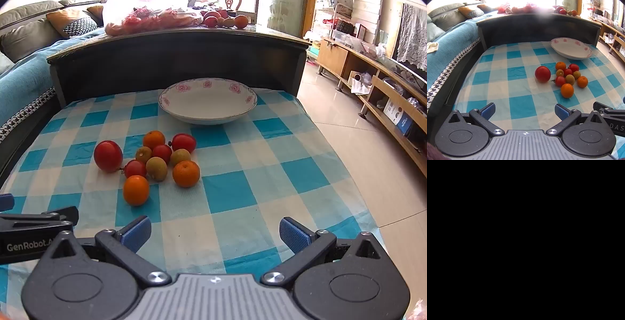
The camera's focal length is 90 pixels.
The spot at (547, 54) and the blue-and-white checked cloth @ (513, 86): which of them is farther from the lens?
the spot at (547, 54)
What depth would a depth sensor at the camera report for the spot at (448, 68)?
roughly 22 cm
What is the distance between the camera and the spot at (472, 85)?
roughly 24 cm
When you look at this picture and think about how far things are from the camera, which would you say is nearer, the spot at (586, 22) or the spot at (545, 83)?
the spot at (545, 83)
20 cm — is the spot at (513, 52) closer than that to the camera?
no
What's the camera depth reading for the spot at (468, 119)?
roughly 8 cm
